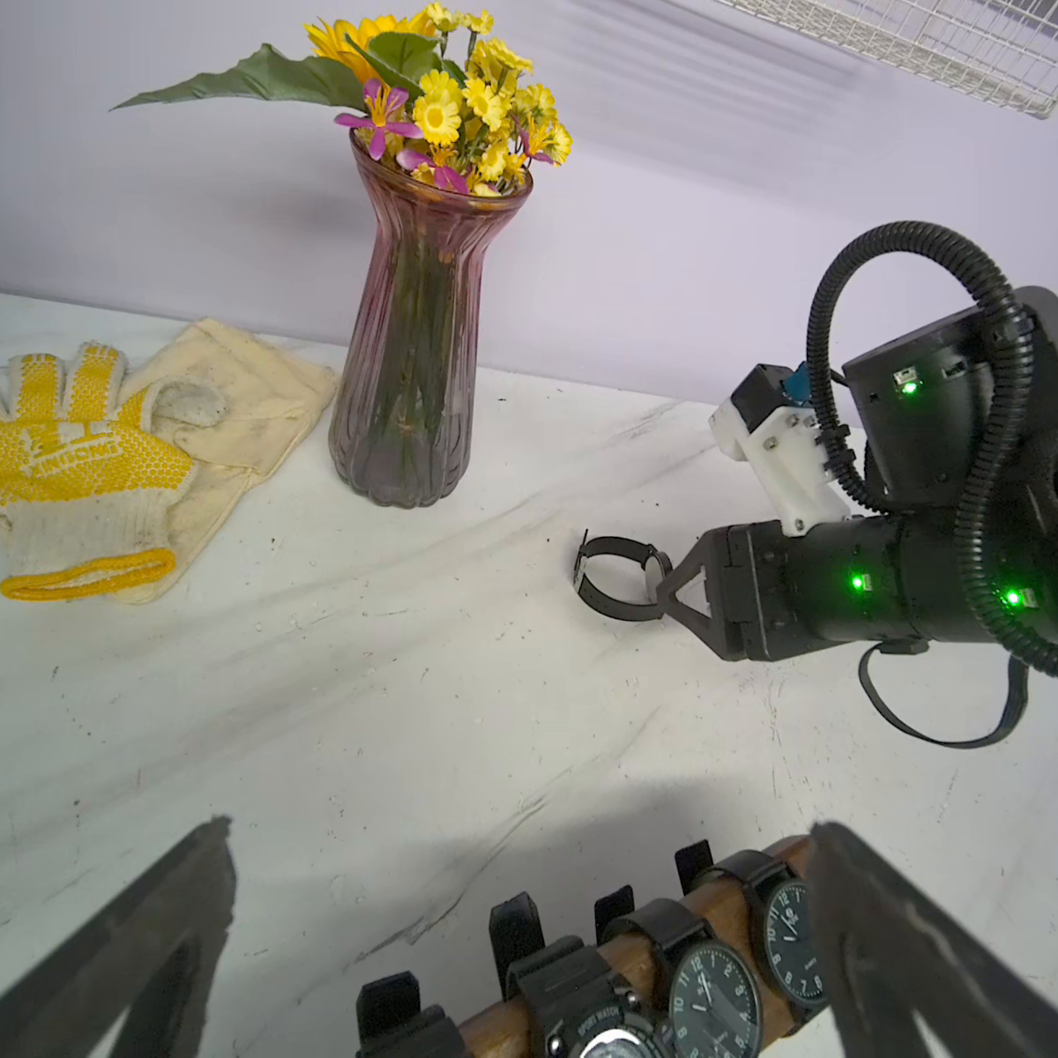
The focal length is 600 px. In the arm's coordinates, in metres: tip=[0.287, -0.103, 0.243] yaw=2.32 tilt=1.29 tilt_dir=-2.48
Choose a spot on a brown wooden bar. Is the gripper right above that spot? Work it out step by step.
Brown wooden bar: pixel (729, 904)
Going straight down, the gripper lands at: (398, 1027)
Error right in the image: about 0.127 m
Error up in the image: about 0.041 m
Image right, in the arm's axes = (cos(yaw), sin(yaw)) = (cos(2.32), sin(2.32)) = (-0.681, 0.732)
Image up, in the arm's axes = (-sin(yaw), cos(yaw)) = (-0.732, -0.681)
Move = error right * image right + error up * image up = 0.127 * (-0.681, 0.732) + 0.041 * (-0.732, -0.681) = (-0.116, 0.065) m
Goal = tip + move = (0.287, -0.103) + (-0.116, 0.065) = (0.171, -0.038) m
Length of the move = sqrt((-0.116)^2 + 0.065^2) = 0.133 m
Lined up (within 0.02 m)? 0.133 >= 0.02, so no
